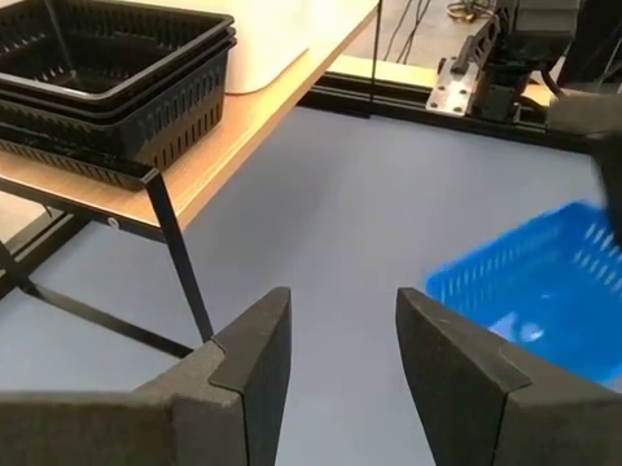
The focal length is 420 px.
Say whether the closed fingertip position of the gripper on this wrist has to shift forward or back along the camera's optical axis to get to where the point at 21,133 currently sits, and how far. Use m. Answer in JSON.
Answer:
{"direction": "forward", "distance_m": 0.107}

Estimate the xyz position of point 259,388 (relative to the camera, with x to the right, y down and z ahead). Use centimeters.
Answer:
(-0.9, 2.6, 7.0)

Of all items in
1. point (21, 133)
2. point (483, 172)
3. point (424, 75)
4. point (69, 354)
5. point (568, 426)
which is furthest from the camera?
point (424, 75)

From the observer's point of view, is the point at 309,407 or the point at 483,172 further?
the point at 483,172

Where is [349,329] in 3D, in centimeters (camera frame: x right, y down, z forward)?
(3.1, 7.9, 34.4)

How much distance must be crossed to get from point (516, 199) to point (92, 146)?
1.371 ft

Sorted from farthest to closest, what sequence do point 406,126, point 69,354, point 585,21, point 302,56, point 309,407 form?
point 585,21 > point 406,126 > point 302,56 > point 69,354 > point 309,407

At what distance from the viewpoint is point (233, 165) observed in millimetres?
263

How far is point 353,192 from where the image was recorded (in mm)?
471

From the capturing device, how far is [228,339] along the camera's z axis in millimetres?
76

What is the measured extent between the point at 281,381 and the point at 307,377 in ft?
0.77

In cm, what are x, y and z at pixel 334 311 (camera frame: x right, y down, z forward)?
(2.0, 6.7, 35.7)

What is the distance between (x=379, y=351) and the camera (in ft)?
1.08

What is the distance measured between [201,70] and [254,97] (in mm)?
82

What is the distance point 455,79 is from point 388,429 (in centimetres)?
51.4

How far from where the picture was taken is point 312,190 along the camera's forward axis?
47.4 centimetres

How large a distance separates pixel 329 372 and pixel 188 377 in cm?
27.0

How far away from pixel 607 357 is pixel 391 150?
1.049ft

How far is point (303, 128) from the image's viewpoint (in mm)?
571

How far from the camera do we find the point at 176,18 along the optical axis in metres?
0.25

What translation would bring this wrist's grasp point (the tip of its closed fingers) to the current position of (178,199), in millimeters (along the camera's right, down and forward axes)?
(-81, -38, 118)

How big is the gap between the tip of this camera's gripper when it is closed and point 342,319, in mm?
248

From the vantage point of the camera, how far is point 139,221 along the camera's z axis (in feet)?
0.71

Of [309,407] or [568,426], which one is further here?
[309,407]

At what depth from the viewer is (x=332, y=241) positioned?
1.369ft

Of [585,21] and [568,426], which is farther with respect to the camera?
[585,21]

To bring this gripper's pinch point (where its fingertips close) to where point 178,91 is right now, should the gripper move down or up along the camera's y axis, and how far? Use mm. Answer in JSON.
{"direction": "up", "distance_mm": 94}
